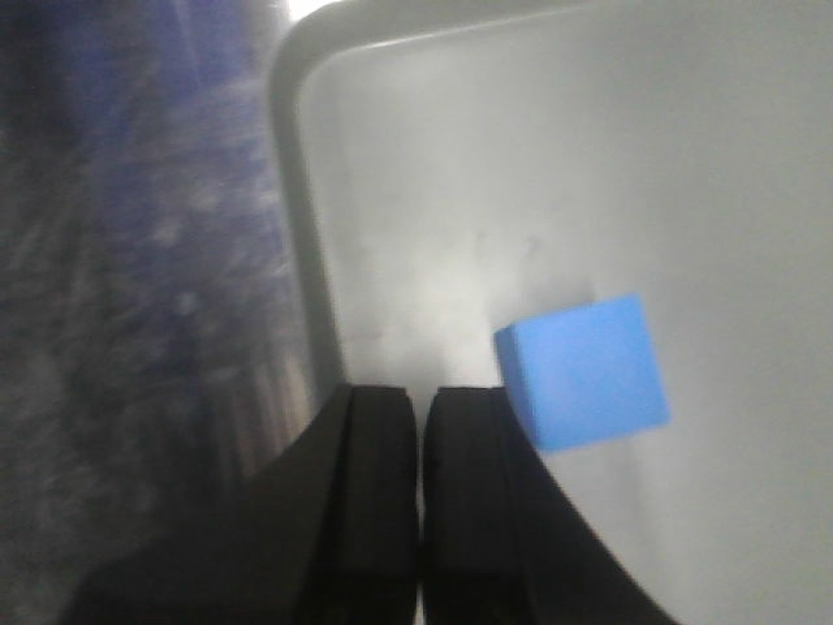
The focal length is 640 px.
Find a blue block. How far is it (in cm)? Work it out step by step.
Position in the image: (582, 371)
Edge pixels: (564, 310), (598, 441)
Apparent span = sqrt((598 - 564)^2 + (441 - 310)^2) = 135 px
True span: about 3.4 cm
Distance from the camera = focal length * true span / apparent span = 640 * 3.4 / 135 = 16.1 cm
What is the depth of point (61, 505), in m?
0.197
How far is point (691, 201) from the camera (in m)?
0.218
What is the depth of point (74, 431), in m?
0.200
